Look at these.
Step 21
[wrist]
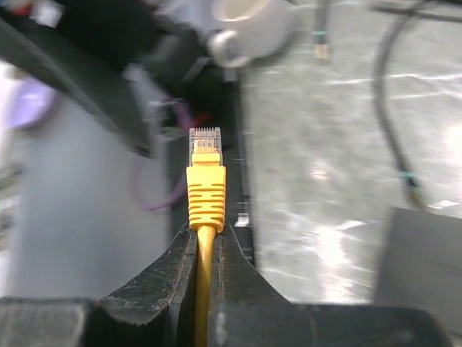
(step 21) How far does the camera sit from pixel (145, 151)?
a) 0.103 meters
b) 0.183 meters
b
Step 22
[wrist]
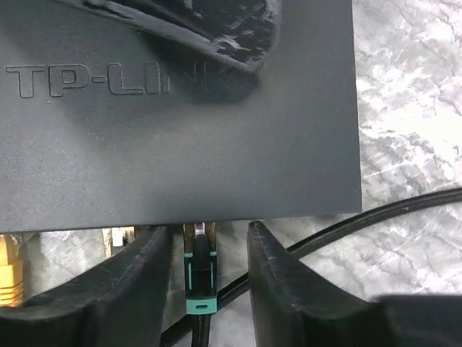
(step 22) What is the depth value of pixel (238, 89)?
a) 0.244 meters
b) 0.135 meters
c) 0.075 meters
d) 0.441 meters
b
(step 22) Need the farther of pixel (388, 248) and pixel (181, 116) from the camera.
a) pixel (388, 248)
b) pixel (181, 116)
a
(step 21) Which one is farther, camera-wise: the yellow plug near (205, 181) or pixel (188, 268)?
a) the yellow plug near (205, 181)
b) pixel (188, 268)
a
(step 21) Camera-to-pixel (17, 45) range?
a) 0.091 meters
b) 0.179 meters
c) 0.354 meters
b
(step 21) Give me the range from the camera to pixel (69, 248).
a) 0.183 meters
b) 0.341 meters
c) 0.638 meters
c
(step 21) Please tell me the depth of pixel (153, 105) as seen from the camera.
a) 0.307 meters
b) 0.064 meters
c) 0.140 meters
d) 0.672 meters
d
